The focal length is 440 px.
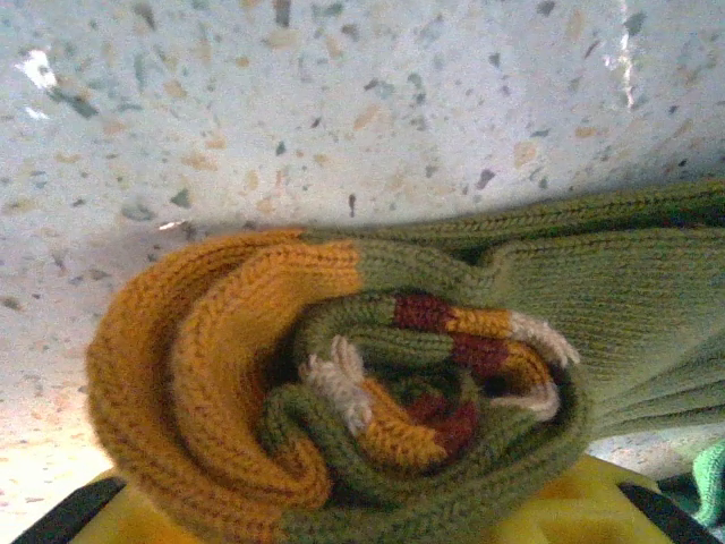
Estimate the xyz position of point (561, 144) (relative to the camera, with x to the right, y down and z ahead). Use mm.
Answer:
(30, -19, 66)

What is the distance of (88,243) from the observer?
6.2cm

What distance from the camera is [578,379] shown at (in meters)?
0.07

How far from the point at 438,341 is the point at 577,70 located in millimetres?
43

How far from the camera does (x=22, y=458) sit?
0.09m

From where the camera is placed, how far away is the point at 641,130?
0.220 ft

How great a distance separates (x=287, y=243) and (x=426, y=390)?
32mm

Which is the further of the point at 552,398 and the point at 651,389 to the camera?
the point at 651,389

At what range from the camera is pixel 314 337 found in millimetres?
66

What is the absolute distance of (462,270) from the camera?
0.225ft

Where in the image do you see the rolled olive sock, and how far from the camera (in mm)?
(341, 397), 61 mm

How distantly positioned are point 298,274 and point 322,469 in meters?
0.03

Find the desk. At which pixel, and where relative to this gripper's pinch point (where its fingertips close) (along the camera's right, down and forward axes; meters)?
(341,102), offset (-0.004, -0.056, -0.037)

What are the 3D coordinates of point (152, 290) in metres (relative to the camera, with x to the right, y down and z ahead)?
(-0.028, 0.003, 0.059)

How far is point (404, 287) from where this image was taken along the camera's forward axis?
70 mm

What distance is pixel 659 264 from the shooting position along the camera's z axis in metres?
0.08

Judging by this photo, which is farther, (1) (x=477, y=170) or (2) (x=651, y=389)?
(2) (x=651, y=389)

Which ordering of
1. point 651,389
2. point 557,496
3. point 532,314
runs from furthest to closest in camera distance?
point 651,389
point 532,314
point 557,496
